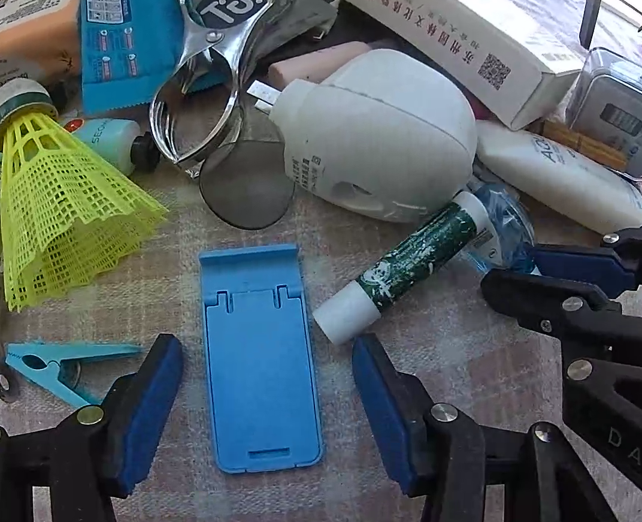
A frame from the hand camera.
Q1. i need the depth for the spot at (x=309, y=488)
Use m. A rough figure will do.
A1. 0.11 m

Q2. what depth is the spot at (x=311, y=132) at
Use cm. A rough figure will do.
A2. 11 cm

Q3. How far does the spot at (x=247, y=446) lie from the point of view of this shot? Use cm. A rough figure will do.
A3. 11 cm

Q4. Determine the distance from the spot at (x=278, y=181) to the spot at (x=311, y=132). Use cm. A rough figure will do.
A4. 3 cm

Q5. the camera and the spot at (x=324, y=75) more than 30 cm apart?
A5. No

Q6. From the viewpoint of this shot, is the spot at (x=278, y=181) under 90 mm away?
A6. No

